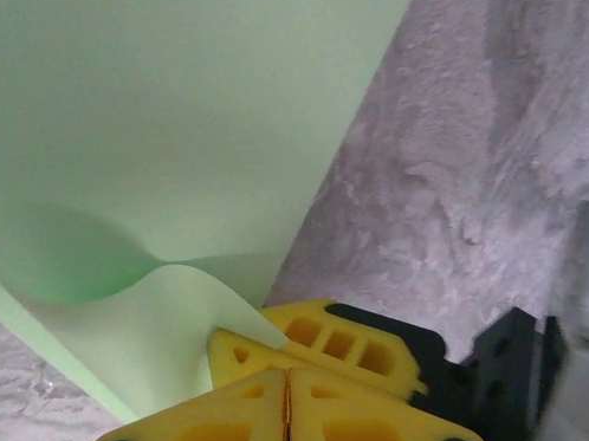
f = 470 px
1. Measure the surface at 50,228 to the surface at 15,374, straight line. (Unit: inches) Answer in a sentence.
distance from the surface at 50,228 to the surface at 15,374 is roughly 1.6in
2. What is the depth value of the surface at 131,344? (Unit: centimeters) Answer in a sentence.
The camera sees the surface at 131,344 at a depth of 12.6cm.
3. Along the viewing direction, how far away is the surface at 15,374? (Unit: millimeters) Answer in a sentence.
The depth of the surface at 15,374 is 110mm.
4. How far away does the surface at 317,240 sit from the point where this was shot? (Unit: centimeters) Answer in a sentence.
The surface at 317,240 lies at roughly 17.0cm from the camera.
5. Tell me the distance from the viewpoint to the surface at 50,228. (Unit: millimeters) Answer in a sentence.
The distance between the lens and the surface at 50,228 is 98mm.
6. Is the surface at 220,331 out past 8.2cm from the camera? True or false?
True
